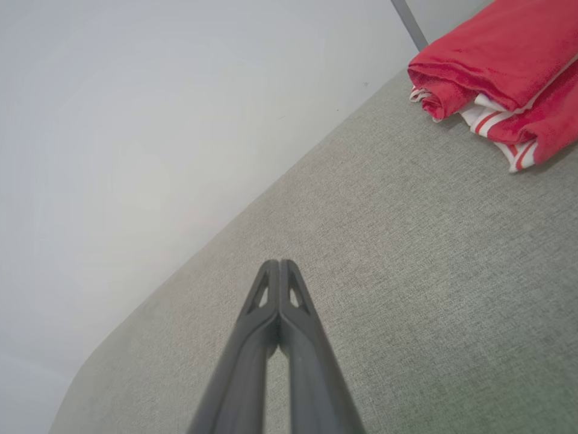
the spot at [480, 396] or the spot at [371, 279] nearer camera: the spot at [480, 396]
the spot at [314, 261] or the spot at [401, 247] nearer camera: the spot at [401, 247]
the spot at [177, 395] or the spot at [422, 398] nearer camera: the spot at [422, 398]
3D distance between the spot at [479, 124] and the spot at [422, 398]: 6.6 in
the spot at [177, 395] / the spot at [371, 279] distance: 8.4 in
